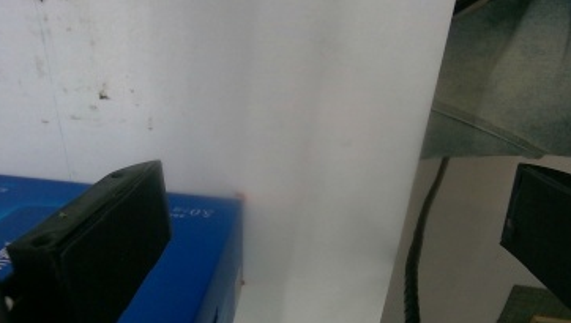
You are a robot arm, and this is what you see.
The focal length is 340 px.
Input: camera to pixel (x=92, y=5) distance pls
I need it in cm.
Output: Depth: 24.9 cm.
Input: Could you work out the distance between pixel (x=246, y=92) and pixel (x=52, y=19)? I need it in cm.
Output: Around 14.9 cm, point to point.
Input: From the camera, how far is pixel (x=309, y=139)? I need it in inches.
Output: Estimated at 10.8 in.
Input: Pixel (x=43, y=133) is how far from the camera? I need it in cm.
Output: 29.0 cm or so.
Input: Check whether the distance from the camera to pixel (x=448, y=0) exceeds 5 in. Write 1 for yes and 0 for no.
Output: 1
